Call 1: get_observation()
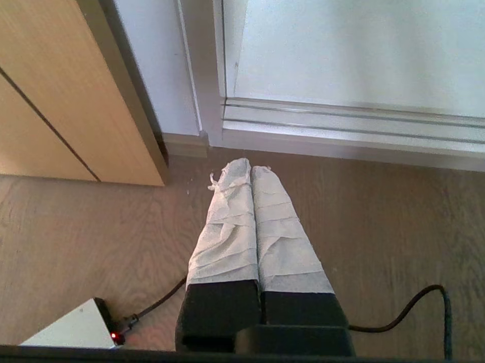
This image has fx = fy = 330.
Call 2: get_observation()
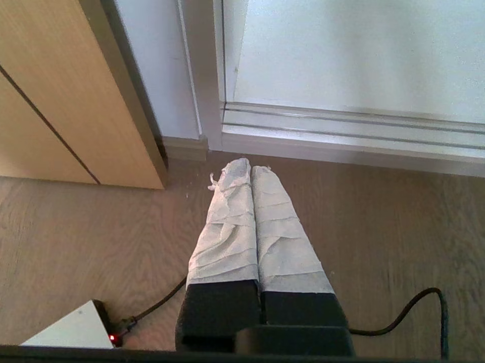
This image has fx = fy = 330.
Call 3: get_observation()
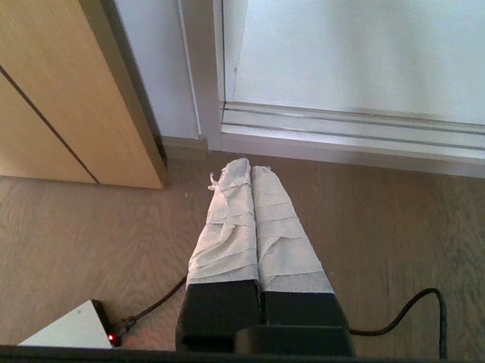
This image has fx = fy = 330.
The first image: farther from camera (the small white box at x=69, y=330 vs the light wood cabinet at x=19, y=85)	The small white box.
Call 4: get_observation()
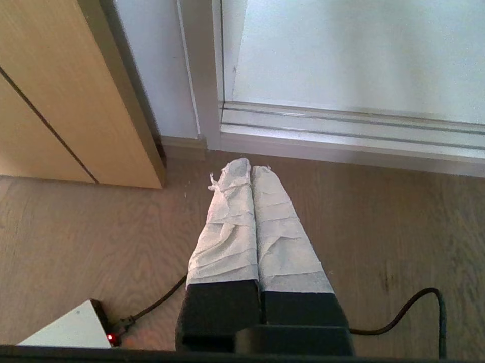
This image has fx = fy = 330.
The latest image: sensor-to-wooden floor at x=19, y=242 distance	671 mm.
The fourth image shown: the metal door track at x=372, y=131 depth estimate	776 mm.
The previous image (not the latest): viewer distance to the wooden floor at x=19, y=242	673 mm.
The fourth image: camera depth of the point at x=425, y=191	791 mm.
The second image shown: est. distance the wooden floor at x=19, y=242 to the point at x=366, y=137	802 mm.
